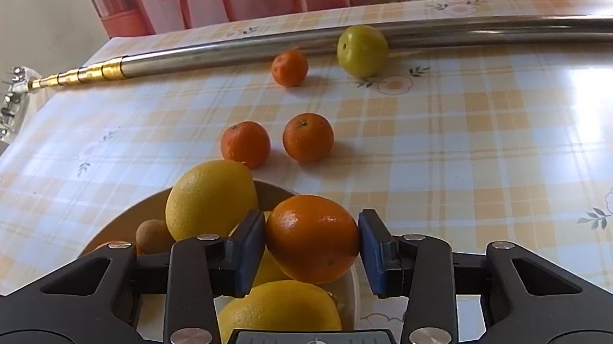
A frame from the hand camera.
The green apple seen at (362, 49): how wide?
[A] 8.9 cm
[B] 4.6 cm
B
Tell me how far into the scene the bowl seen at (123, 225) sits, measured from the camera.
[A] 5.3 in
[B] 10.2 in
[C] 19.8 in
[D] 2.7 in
B
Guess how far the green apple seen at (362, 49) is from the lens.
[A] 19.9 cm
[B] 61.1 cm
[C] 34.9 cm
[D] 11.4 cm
C
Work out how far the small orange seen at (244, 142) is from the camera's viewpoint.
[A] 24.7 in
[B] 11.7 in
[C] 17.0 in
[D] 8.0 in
B
